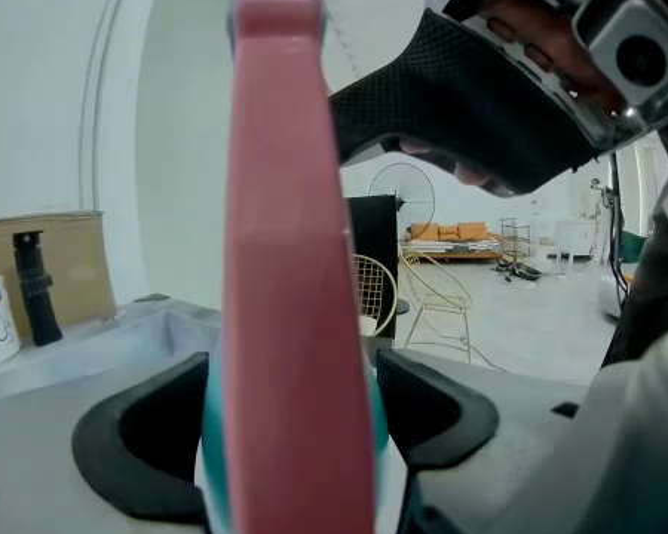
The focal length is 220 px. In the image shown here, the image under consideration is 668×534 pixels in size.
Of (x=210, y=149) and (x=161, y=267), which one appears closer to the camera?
(x=161, y=267)

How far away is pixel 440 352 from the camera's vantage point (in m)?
1.617

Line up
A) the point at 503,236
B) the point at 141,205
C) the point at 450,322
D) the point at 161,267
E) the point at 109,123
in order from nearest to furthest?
the point at 109,123 → the point at 141,205 → the point at 161,267 → the point at 450,322 → the point at 503,236

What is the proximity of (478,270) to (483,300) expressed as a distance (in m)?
1.423

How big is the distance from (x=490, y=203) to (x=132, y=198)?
5293 mm

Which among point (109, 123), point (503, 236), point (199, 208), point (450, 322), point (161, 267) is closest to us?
point (109, 123)

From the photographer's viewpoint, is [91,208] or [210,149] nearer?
[91,208]

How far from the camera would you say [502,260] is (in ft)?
12.968

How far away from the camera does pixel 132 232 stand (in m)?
0.382

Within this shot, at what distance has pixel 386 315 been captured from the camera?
1.277 m

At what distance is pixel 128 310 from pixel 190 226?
1.749ft

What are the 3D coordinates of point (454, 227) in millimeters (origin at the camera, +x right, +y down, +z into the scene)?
(2485, -756, 4375)

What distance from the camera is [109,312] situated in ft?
1.016

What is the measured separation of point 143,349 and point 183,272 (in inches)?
20.91

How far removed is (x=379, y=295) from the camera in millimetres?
1269

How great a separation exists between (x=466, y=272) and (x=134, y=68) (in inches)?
171.17

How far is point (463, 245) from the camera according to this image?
426.0cm

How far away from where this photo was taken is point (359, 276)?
4.258 feet

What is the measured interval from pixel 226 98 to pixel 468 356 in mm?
2200

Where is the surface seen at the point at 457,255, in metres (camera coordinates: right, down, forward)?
(2.494, -0.187, 4.342)

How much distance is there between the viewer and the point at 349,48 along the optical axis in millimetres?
2161

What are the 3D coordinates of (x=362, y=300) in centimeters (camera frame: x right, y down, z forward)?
(16.8, 19.3, 130.6)
